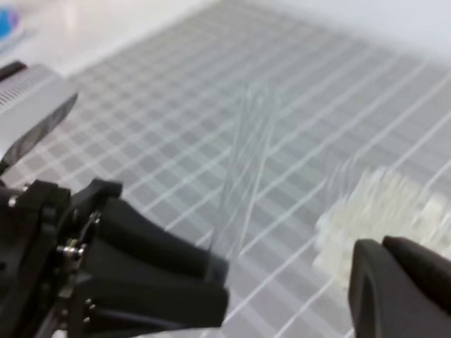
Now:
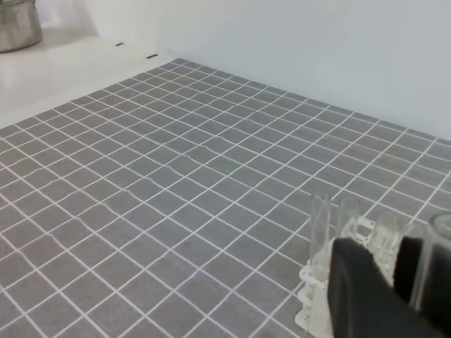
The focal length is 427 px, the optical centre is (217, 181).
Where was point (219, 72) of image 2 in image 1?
[266, 11]
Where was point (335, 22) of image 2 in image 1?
out of view
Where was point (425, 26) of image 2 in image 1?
out of view
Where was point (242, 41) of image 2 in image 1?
out of view
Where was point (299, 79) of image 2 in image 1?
[346, 18]
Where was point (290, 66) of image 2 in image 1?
[337, 5]
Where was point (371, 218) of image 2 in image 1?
[399, 165]
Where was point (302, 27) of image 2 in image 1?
out of view
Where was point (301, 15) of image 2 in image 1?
out of view
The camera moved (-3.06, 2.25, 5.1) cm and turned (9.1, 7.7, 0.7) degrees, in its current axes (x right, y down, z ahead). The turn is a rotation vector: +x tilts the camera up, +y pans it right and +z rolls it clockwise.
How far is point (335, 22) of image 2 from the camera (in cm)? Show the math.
In image 1: out of view, so can't triangulate
Estimated depth ≈ 71.2 cm
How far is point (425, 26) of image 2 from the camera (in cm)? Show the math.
In image 1: out of view, so can't triangulate
Estimated depth ≈ 62.4 cm
